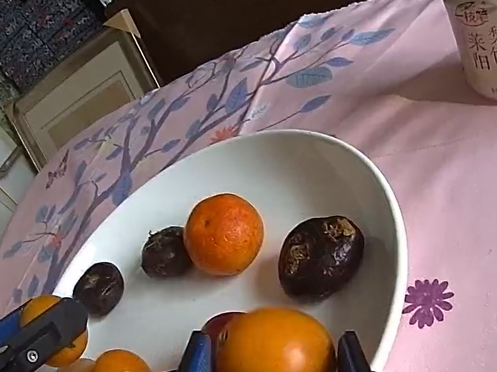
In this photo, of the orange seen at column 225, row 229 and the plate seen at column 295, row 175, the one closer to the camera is the orange.
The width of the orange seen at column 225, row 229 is 43 millimeters.
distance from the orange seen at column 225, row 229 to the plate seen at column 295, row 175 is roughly 66 millimeters
